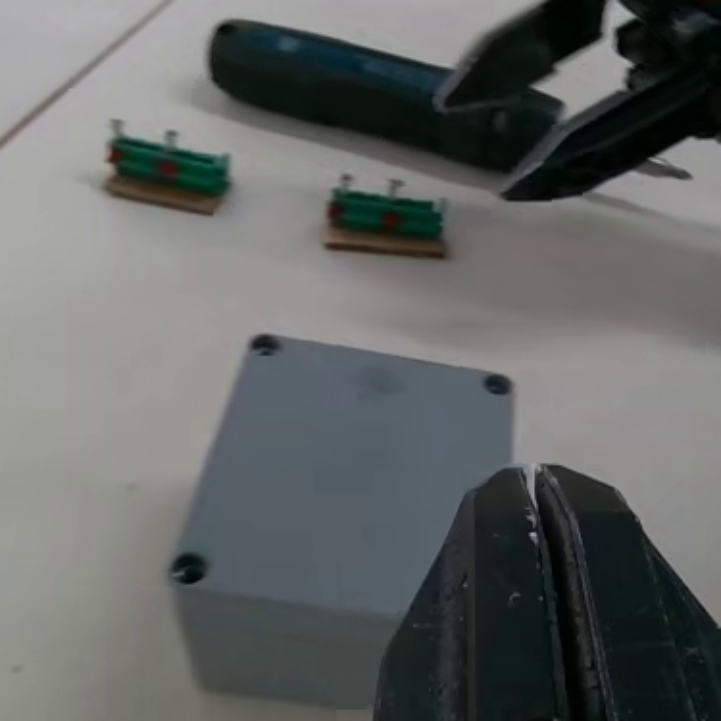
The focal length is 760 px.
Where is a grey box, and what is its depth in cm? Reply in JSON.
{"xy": [347, 460], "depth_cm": 17.8}
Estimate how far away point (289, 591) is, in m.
0.15
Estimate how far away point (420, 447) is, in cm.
18.4
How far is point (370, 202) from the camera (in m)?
0.31
